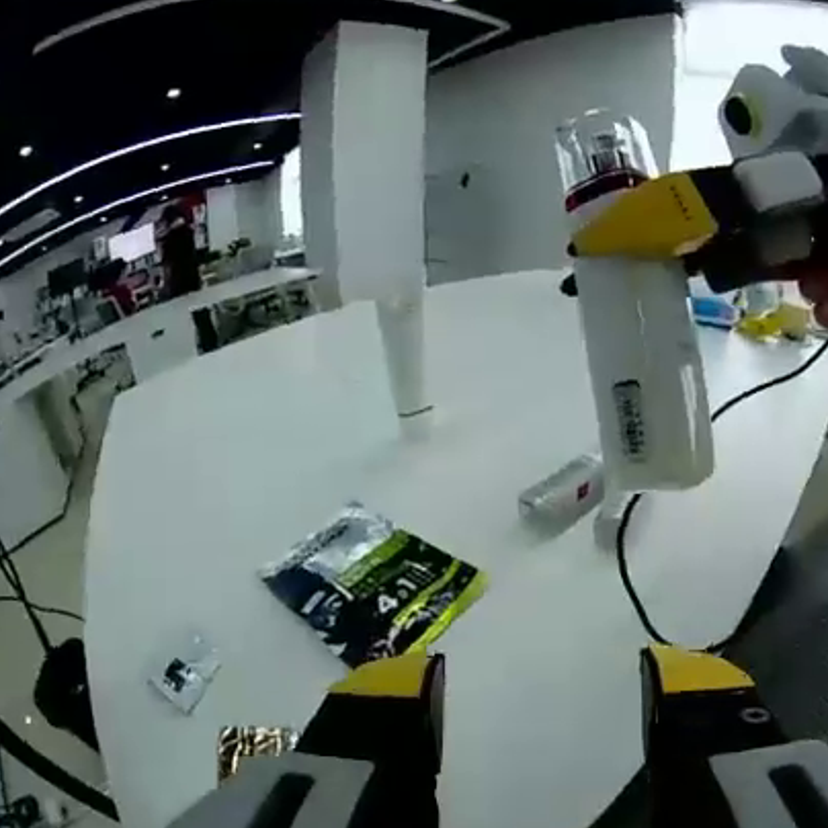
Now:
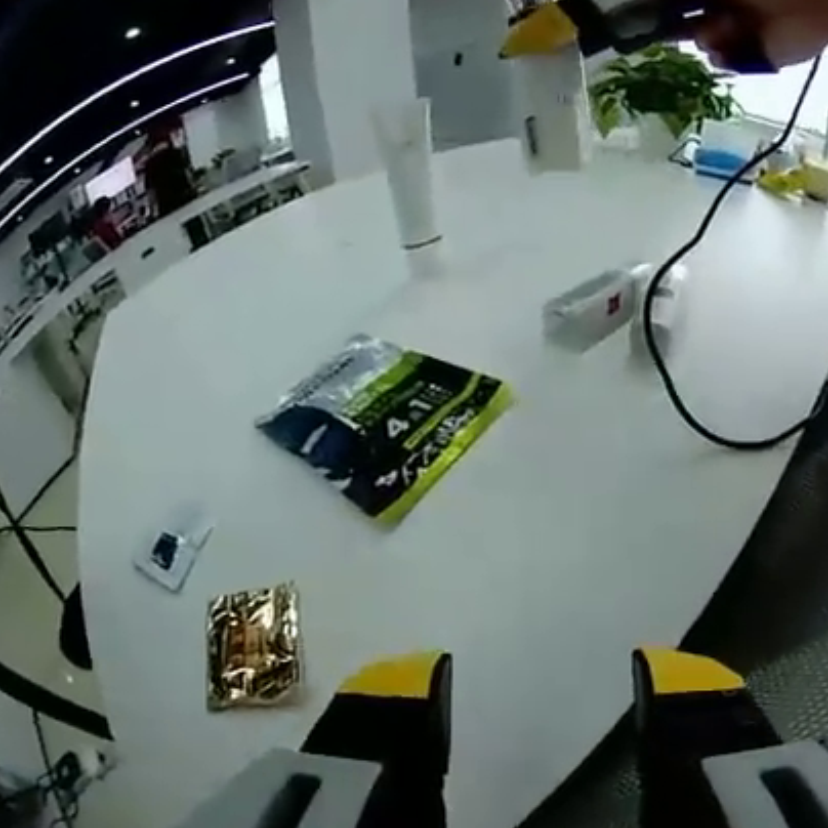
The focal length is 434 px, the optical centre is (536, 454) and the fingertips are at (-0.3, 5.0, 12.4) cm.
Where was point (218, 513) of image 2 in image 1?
[225, 650]
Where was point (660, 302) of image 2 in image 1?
[624, 492]
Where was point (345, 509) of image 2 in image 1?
[341, 670]
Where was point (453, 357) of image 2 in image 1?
[436, 541]
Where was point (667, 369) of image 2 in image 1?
[627, 557]
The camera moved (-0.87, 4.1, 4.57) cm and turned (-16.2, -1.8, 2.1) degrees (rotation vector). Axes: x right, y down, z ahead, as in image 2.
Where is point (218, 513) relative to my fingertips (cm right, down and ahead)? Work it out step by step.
Match in image 1: (225, 650)
Lens distortion: too large to triangulate
Estimated depth ≈ 21.7 cm
Right of the camera ≈ -20.0 cm
Down from the camera ≈ 3.7 cm
Offset = (right, down, depth) - fingertips = (-20.0, 3.7, 21.7) - (-0.3, 5.0, 12.4) = (-19.7, -1.3, 9.3) cm
If I closed now, would that point be between the fingertips? no
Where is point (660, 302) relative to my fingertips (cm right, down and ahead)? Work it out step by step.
Match in image 1: (624, 492)
Lens distortion: too large to triangulate
Estimated depth ≈ 29.6 cm
Right of the camera ≈ 9.2 cm
Down from the camera ≈ -11.2 cm
Offset = (right, down, depth) - fingertips = (9.2, -11.2, 29.6) - (-0.3, 5.0, 12.4) = (9.5, -16.2, 17.2) cm
If I closed now, would that point be between the fingertips? no
